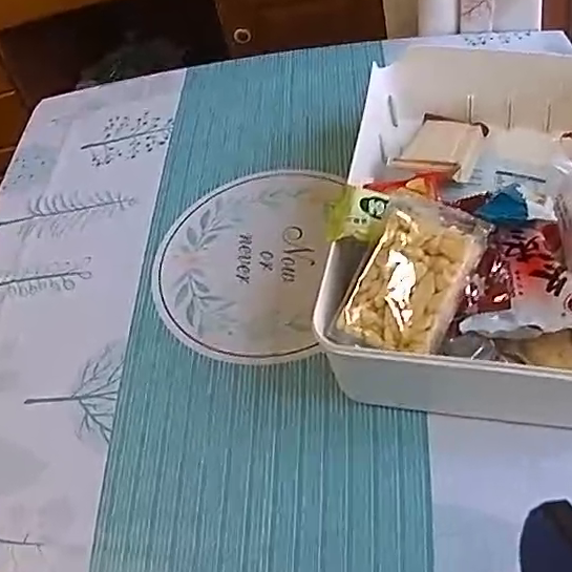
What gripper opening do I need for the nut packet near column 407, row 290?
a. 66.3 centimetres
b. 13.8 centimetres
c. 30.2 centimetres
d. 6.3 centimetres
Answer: d
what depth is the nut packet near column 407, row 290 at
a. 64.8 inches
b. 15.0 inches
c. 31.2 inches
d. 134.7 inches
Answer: b
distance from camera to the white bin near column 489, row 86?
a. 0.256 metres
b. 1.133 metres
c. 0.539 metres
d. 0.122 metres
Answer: c
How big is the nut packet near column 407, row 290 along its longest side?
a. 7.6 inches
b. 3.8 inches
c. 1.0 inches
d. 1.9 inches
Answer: b
